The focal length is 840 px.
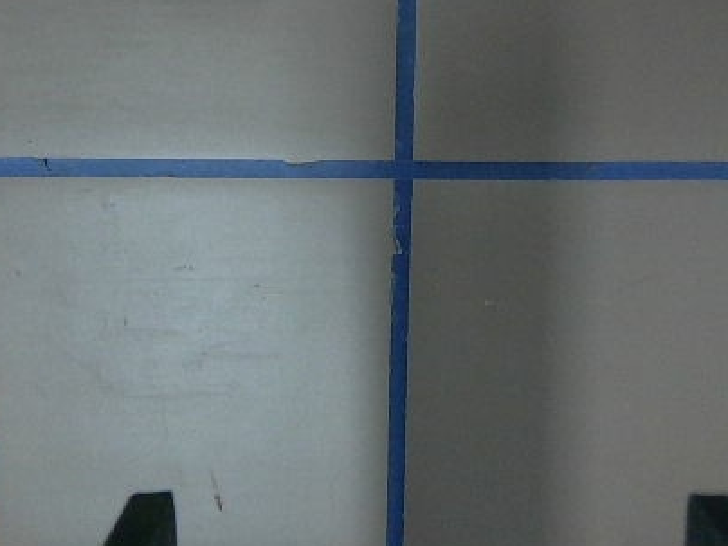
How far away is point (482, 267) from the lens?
0.47 m

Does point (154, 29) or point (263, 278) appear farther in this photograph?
point (263, 278)

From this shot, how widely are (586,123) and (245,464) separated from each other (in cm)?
27.3

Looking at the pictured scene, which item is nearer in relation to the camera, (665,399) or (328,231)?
(328,231)

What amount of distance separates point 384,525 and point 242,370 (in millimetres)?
127

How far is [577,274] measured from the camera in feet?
1.53

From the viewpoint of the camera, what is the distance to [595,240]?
462 millimetres

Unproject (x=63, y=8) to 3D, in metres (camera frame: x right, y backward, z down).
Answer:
(-0.155, -0.424, -0.137)

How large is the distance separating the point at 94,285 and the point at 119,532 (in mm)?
351

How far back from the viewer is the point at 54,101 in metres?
0.44

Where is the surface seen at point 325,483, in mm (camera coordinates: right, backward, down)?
(-23, -499, 123)

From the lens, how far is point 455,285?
1.535 ft

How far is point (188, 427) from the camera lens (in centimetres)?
48.8

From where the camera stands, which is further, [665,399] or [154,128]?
[665,399]

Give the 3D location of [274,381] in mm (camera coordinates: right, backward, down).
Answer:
(-51, -481, 61)

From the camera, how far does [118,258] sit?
46.0 cm

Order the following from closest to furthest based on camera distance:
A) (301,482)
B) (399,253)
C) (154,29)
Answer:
(154,29), (399,253), (301,482)

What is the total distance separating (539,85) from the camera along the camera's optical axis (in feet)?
1.44

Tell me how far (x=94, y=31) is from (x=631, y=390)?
356 mm

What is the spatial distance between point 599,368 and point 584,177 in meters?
0.11

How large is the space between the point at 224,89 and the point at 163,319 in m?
0.13

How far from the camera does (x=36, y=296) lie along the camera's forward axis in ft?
1.53

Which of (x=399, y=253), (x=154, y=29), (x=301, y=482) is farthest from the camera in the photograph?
(x=301, y=482)
